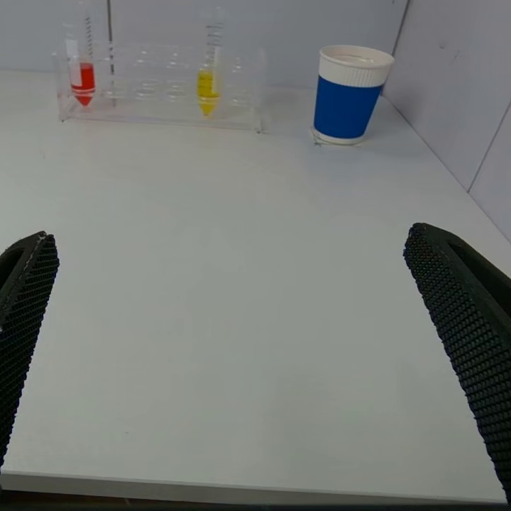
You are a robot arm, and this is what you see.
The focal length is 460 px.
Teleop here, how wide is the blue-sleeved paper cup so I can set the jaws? 2.4 inches wide.
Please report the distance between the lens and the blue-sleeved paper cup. It's roughly 18.1 inches from the lens.
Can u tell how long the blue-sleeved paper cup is close to 4.3 inches
